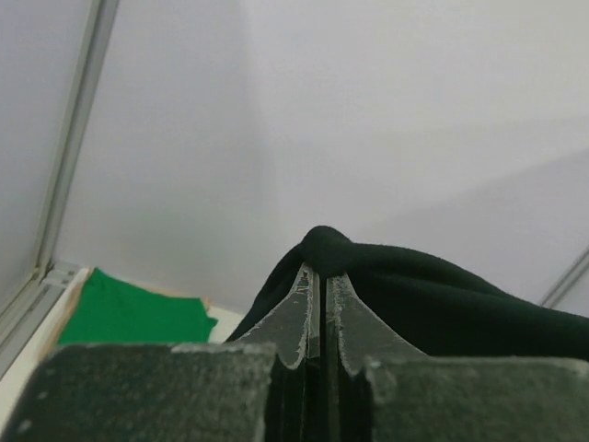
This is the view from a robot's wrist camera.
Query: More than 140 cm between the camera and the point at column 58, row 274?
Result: Nope
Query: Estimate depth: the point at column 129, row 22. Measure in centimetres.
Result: 68.2 cm
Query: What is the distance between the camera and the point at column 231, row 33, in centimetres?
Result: 69.8 cm
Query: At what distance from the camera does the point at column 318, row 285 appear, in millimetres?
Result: 116 mm
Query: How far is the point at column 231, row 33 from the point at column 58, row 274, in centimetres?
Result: 60.1 cm
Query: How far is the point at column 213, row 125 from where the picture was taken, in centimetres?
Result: 76.9 cm
